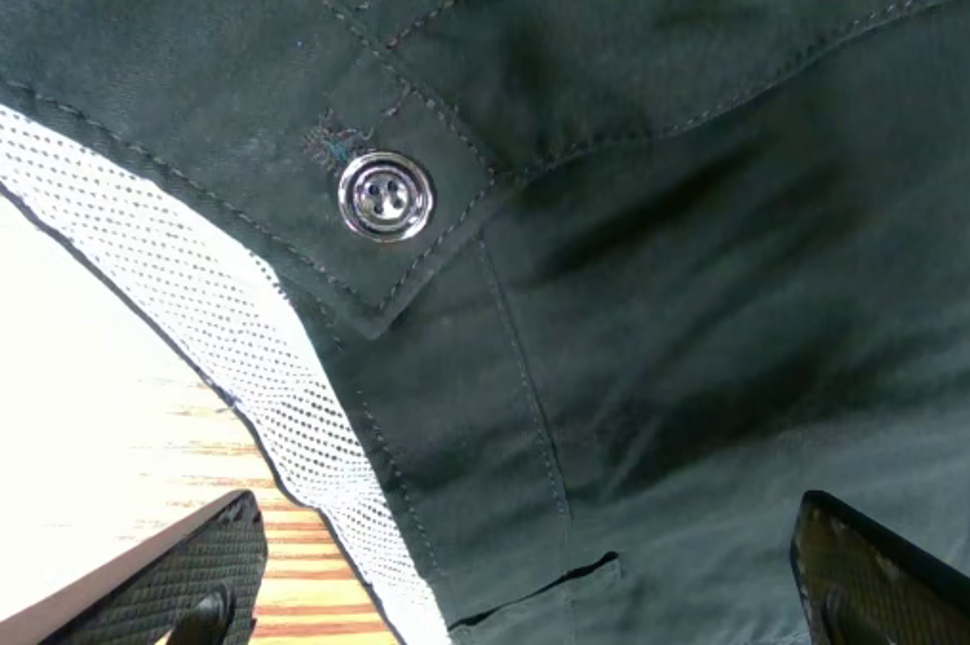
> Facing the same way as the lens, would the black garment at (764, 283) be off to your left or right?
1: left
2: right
2
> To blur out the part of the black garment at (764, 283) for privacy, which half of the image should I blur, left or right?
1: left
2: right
2
